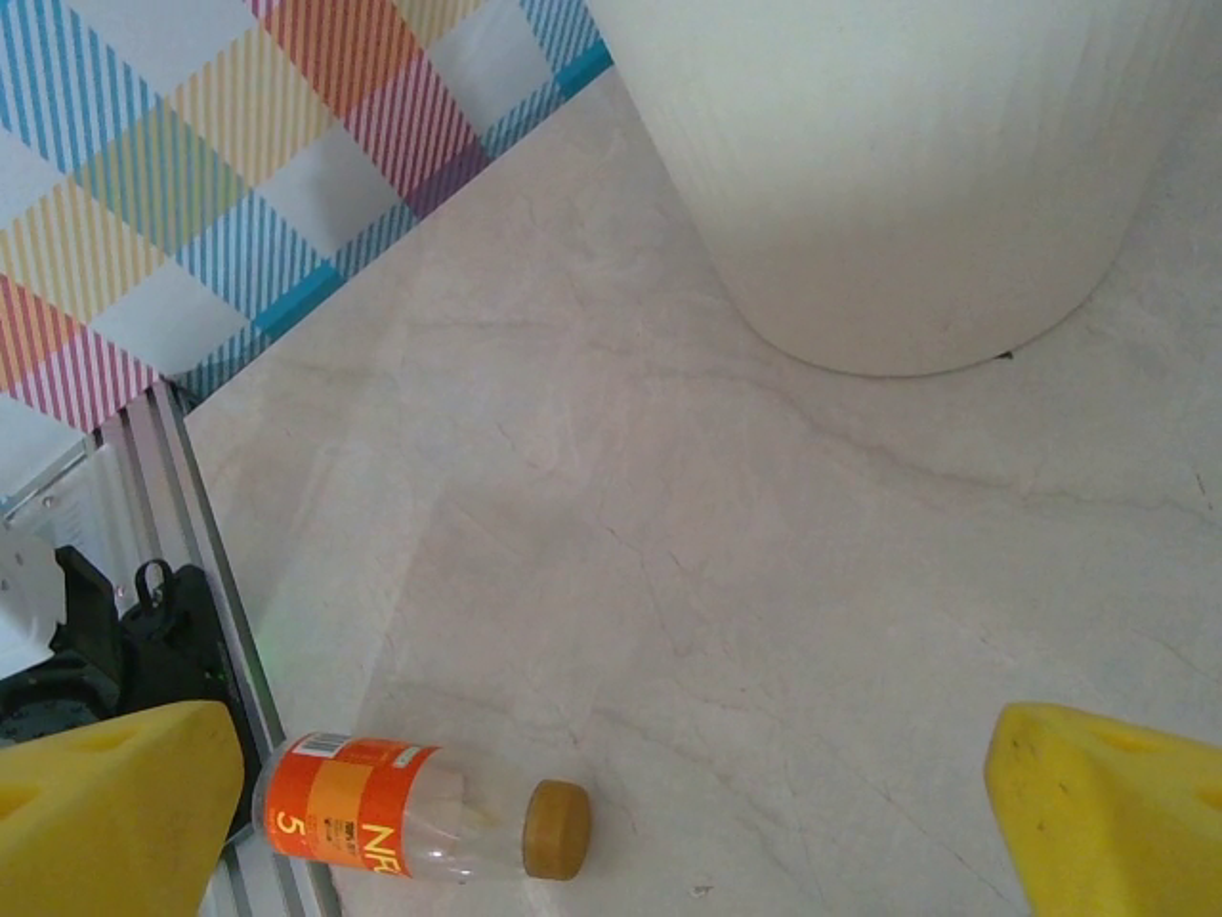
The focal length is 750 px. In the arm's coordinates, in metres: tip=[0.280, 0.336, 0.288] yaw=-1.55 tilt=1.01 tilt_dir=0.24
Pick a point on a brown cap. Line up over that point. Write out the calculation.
Brown cap: pixel (558, 831)
Where the gripper would land: (825, 845)
Gap right in the picture ≈ -0.108 m
Gap up in the picture ≈ 0.006 m
Picture right, in the arm's axes = (cos(yaw), sin(yaw)) = (cos(-1.55), sin(-1.55)) = (0.021, -1.000)
Picture up, in the arm's axes = (-sin(yaw), cos(yaw)) = (1.000, 0.021)
Move = gap right · picture right + gap up · picture up = -0.108 · (0.021, -1.000) + 0.006 · (1.000, 0.021) = (0.004, 0.108) m
Goal = tip + move = (0.280, 0.336) + (0.004, 0.108) = (0.284, 0.444) m
Length of the move = √(0.004² + 0.108²) = 0.108 m
Already lined up (within 0.02 m)? 0.108 ≥ 0.02, so no
